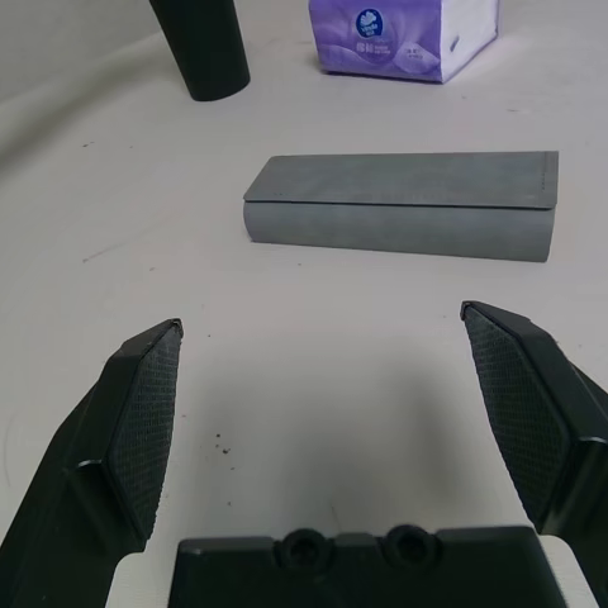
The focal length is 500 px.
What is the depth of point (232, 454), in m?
0.19
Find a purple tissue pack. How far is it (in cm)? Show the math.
Pixel: (394, 38)
Edge pixels: (316, 41), (492, 41)
Apparent span = 492 - 316 = 176 px
Actual span ≈ 14.2 cm
Depth = focal length × actual span / apparent span = 500 × 14.2 / 176 = 40.3 cm
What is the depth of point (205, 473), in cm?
19.0
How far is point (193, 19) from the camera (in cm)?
40.5
